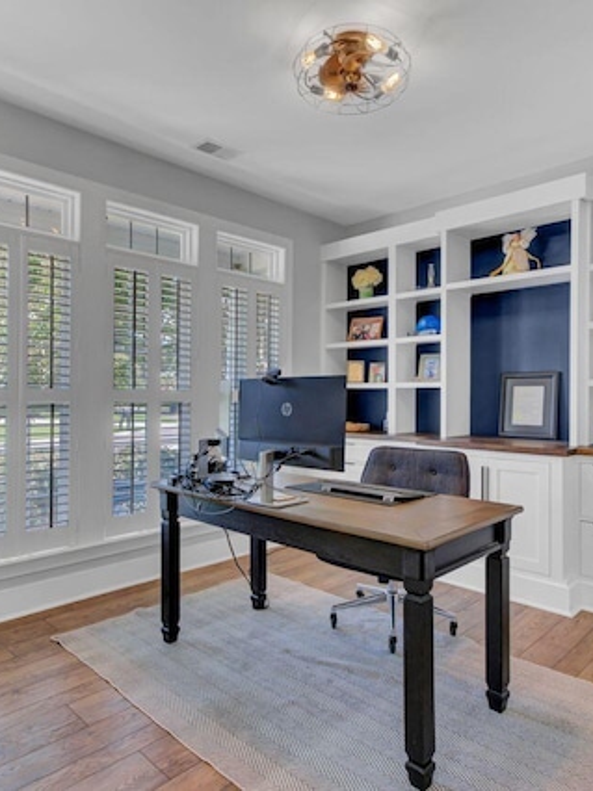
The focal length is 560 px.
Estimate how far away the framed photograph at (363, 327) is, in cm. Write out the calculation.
Endpoints: (347, 329), (384, 328)
Actual size ~ 31.5 cm
Apparent size = sqrt((384 - 347)**2 + (329 - 328)**2) = 37 px
Distance = focal length * actual size / apparent size = 560 * 31.5 / 37 = 476.8 cm
